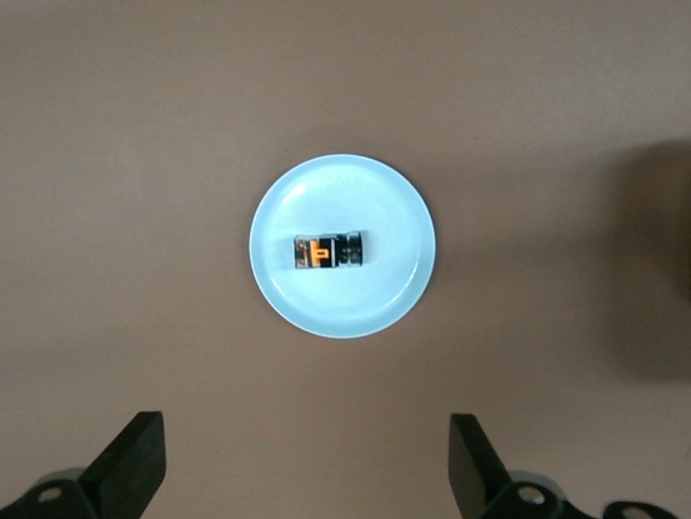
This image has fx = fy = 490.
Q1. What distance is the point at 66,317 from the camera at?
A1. 0.514 metres.

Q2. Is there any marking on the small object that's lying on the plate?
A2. Yes, it has an orange marking against its black body.

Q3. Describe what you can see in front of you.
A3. A light blue round plate sits on a plain brownish surface, with a small black, orange and clear object lying on it. Two dark gripper fingers show at the bottom corners, and there is a dark shadowy patch at the right side.

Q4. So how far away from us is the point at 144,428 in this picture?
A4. 0.135 metres.

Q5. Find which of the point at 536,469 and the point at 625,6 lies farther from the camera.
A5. The point at 536,469.

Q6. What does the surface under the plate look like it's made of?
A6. It looks like a smooth, slightly glossy sheet material, though the exact material isn't clear.

